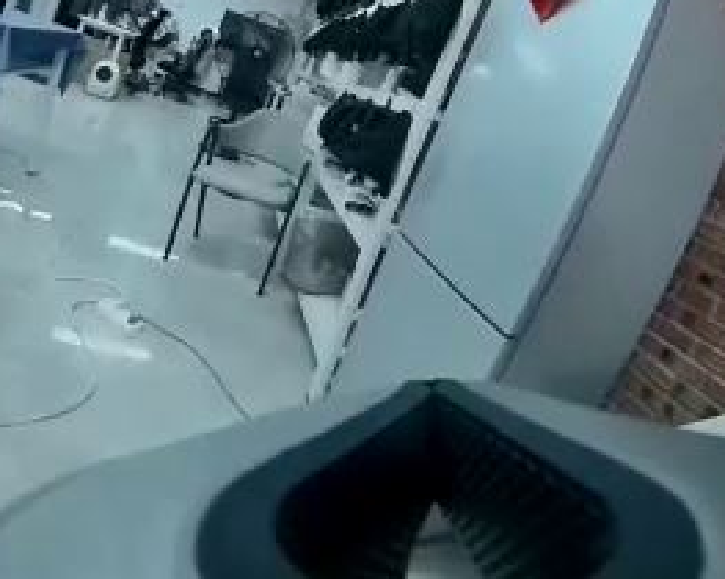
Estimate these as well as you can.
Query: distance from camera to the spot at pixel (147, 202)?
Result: about 2.268 m
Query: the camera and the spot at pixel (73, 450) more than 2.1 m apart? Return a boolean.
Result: false
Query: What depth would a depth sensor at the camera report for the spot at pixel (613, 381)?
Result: about 1.050 m
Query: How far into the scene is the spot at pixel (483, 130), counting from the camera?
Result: about 0.861 m
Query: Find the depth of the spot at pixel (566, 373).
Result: about 0.910 m
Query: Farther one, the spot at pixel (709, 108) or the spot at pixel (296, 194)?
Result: the spot at pixel (296, 194)
